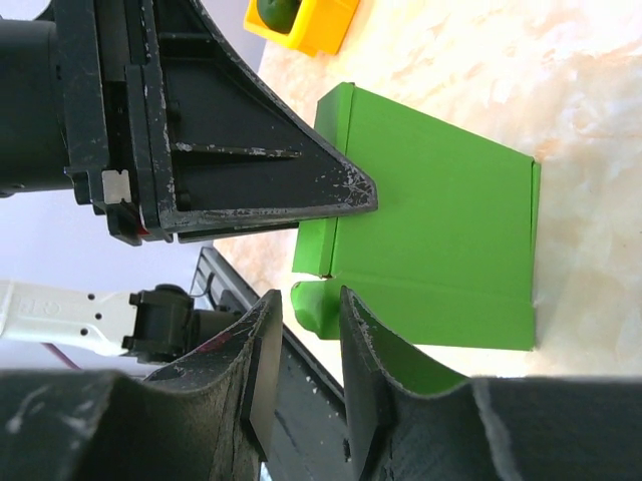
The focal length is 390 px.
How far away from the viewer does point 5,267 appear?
0.642 meters

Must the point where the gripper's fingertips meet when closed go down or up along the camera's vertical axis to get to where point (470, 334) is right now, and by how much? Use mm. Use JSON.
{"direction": "down", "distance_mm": 22}

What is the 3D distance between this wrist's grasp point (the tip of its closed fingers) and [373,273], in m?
0.029

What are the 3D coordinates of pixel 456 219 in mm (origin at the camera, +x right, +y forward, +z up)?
(63, 182, 11)

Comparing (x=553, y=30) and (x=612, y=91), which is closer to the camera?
(x=612, y=91)

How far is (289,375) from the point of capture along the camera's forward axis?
40.6cm

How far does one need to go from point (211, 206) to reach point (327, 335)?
0.211 feet

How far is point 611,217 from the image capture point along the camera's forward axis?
0.603 feet

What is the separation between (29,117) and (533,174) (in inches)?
8.78

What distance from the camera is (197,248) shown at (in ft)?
2.594

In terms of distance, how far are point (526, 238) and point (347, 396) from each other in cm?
14.7

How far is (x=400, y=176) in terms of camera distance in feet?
0.555

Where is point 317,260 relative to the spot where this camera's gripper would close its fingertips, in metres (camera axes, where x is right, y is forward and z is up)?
(0.002, 0.006, 0.014)

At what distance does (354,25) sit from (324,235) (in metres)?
0.367

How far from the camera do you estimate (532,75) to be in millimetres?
233

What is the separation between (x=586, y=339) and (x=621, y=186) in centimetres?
7.4

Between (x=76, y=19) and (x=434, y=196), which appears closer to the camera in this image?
(x=76, y=19)

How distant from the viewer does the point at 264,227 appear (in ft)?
0.573

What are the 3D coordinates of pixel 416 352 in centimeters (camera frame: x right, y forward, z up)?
(2.2, 8.9, -2.4)

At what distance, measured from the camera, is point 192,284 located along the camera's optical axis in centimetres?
80.1

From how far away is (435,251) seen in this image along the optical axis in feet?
0.574

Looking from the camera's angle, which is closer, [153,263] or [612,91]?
[612,91]

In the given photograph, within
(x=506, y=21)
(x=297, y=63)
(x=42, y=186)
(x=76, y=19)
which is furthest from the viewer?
(x=297, y=63)

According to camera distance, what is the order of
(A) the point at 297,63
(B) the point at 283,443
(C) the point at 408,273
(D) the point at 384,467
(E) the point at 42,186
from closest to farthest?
(D) the point at 384,467 → (E) the point at 42,186 → (C) the point at 408,273 → (B) the point at 283,443 → (A) the point at 297,63

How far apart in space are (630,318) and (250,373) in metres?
0.176

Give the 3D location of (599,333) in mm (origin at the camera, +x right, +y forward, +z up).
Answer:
(128, 179, -41)

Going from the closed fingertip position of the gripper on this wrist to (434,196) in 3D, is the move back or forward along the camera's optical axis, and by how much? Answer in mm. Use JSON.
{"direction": "forward", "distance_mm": 28}
